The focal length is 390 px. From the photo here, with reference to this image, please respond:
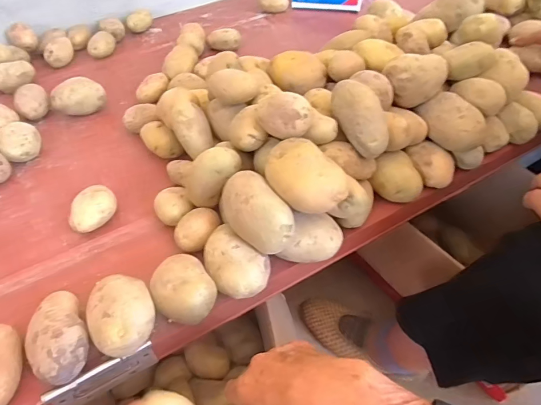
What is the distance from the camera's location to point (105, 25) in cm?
80.8

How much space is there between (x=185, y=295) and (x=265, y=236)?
0.094m

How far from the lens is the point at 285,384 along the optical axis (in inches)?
11.14

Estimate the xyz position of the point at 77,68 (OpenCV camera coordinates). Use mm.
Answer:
(-397, -275, 767)

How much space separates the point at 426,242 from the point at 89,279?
20.63 inches

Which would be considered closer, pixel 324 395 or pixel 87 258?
pixel 324 395

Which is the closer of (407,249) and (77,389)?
(77,389)

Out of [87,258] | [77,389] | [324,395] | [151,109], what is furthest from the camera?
[151,109]

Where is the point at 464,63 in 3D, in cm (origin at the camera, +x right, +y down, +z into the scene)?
(25.4, -18.4, 52.6)

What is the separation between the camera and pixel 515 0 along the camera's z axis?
749 millimetres

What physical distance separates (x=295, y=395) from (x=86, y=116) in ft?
1.889

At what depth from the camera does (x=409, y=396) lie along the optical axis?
0.263m

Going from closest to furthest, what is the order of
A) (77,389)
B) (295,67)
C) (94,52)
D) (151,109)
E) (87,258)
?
(77,389), (87,258), (295,67), (151,109), (94,52)

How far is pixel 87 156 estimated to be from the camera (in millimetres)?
576

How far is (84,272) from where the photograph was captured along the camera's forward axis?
44.1 cm

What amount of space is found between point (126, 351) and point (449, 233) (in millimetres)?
821

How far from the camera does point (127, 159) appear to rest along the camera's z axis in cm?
56.9

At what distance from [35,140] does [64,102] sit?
8.7cm

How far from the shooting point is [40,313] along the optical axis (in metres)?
0.359

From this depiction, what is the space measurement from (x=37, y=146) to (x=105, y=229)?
0.664ft

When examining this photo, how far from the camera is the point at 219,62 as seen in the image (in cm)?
52.0

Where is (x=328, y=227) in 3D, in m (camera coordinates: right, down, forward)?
(0.062, 0.027, 0.425)
